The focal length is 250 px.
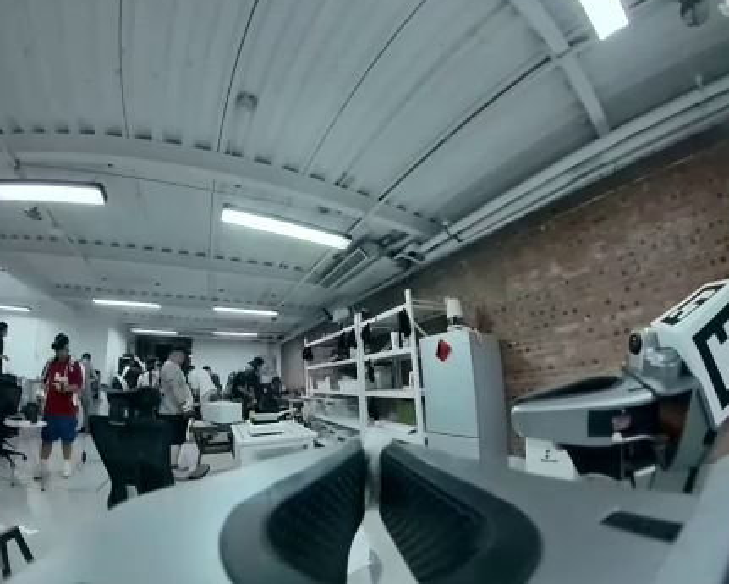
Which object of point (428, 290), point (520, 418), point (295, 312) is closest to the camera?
point (520, 418)

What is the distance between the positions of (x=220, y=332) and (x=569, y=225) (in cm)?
612.9

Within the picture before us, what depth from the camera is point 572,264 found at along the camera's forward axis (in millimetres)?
1757

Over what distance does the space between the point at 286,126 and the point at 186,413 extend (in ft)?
11.233

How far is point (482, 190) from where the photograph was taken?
2418mm

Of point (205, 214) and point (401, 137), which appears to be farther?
point (205, 214)

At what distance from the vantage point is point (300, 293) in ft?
16.102

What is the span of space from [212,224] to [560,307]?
3582 millimetres

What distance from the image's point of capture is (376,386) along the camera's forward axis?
3.127m

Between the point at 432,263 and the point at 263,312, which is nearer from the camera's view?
the point at 432,263

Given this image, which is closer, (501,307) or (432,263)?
(501,307)

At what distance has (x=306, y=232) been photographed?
7.599 feet

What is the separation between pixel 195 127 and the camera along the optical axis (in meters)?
1.512

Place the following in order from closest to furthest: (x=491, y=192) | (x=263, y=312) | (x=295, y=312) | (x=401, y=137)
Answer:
(x=401, y=137)
(x=491, y=192)
(x=263, y=312)
(x=295, y=312)

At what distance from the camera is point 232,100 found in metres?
1.390

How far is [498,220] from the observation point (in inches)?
86.04

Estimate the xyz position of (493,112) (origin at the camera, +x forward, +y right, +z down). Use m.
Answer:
(1.569, 0.930, -1.337)

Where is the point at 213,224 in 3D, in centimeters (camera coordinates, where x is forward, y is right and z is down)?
(265.1, -171.4, -80.0)

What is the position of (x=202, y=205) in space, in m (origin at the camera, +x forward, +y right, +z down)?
(2.330, -1.664, -0.917)

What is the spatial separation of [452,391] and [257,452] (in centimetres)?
171.7

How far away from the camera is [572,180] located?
1.616 m

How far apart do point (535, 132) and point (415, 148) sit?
100.7 cm

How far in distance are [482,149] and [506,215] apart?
61.5 centimetres
